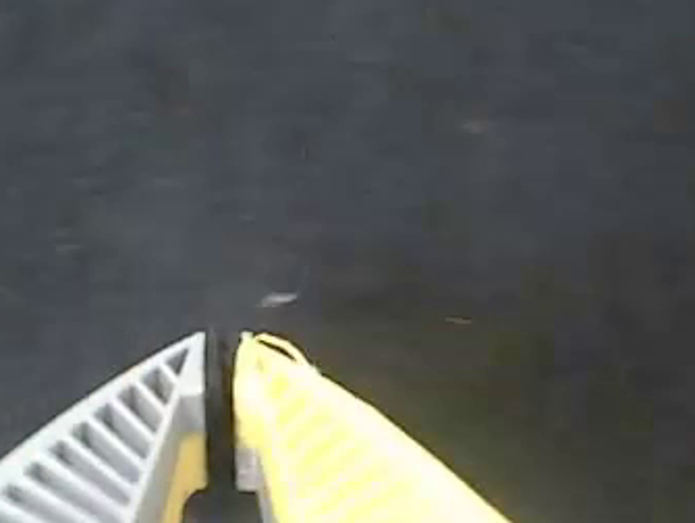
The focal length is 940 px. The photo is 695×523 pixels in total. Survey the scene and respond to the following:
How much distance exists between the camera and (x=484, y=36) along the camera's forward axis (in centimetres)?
15.5

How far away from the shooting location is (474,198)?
15.4cm

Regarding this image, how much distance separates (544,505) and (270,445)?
60 millimetres

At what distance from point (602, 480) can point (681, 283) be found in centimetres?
3.3

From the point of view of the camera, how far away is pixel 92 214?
0.152 m

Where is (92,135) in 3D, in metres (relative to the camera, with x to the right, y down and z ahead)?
(-0.042, -0.021, 0.152)

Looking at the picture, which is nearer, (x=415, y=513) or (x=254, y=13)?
(x=415, y=513)

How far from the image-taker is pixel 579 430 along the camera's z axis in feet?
0.502

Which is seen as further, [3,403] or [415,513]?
[3,403]

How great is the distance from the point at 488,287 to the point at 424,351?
15 millimetres

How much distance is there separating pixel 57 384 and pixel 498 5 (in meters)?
0.095

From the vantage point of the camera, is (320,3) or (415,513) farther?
(320,3)

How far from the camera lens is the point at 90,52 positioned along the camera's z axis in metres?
0.152

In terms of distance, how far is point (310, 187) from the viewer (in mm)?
153

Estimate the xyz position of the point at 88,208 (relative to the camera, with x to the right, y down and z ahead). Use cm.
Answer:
(-4.2, -0.9, 15.2)

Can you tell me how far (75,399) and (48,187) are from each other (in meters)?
0.035

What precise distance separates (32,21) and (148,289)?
0.160ft

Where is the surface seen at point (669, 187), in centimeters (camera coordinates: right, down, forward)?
(5.1, -1.2, 15.5)

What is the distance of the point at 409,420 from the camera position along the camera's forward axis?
152mm

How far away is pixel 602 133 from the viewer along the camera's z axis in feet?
0.508

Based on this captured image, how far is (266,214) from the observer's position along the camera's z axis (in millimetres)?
152
